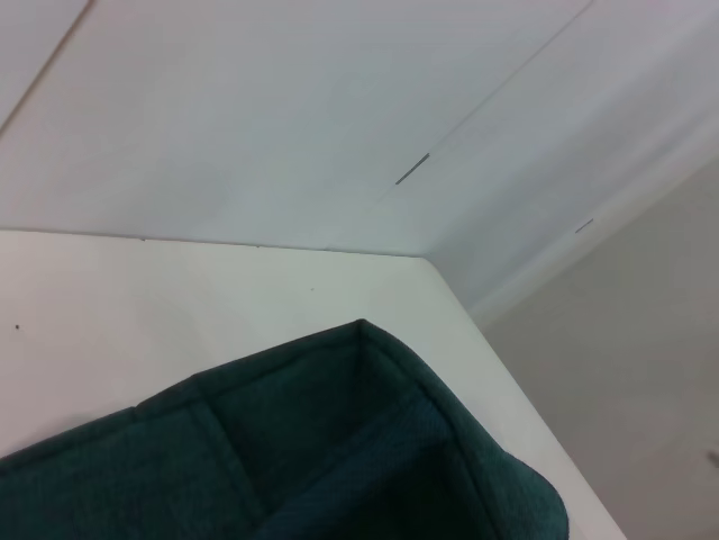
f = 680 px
In the real scene, pixel (647,207) and pixel (497,92) are separated by ninety-one centimetres, point to point.
The range from the camera to pixel (615,26) is sixty centimetres.
Relative to the camera, pixel (647,207) sits at a depth of one hundred thirty-seven centimetres.
Between pixel (221,37) and pixel (97,372), the distance is twenty centimetres.
Pixel (381,110) appears at a camera distance of fifty-one centimetres.
From the lens, pixel (97,372) is about thirty-eight centimetres away.
